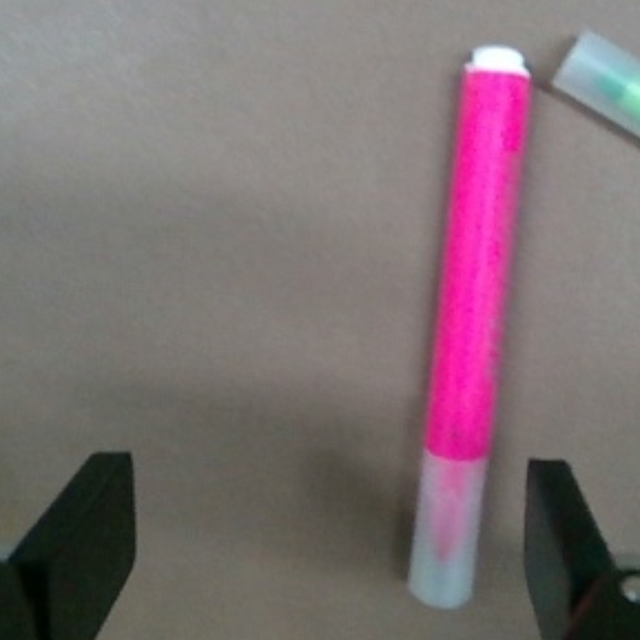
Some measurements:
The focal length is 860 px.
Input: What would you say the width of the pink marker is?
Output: 0.016 m
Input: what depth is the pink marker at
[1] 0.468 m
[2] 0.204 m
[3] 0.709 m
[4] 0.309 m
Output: 2
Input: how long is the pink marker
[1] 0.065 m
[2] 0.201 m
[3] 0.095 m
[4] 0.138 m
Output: 4
